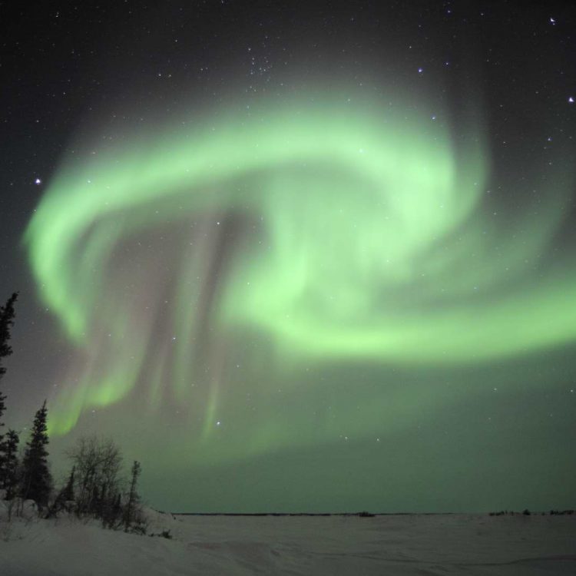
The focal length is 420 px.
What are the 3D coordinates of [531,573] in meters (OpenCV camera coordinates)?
(10.03, 11.78, 17.53)

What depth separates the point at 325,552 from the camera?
974 inches

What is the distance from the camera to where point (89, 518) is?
838 inches

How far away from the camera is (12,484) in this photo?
36.0 meters

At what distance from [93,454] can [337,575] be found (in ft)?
117

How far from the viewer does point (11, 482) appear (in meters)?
35.6

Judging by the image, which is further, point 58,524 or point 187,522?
point 187,522

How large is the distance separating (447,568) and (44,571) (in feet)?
53.7

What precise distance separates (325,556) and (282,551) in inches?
89.8

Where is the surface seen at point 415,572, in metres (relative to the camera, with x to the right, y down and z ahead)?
(5.18, 11.59, 17.30)

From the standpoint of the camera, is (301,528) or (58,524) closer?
(58,524)

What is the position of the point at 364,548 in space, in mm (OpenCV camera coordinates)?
(4973, 16968, 27641)

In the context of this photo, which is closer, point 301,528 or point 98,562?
point 98,562

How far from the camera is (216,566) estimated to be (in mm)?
14219

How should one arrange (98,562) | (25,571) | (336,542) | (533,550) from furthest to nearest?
(336,542), (533,550), (98,562), (25,571)

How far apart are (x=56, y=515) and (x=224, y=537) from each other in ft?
82.5

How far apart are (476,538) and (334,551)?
45.1 ft

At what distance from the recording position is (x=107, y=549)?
11828 mm

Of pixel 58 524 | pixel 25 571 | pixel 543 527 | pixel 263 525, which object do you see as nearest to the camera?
pixel 25 571

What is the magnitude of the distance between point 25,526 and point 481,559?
20.7 meters

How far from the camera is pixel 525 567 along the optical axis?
18.9 meters

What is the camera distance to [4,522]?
1159cm

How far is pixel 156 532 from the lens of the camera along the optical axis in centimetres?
4081
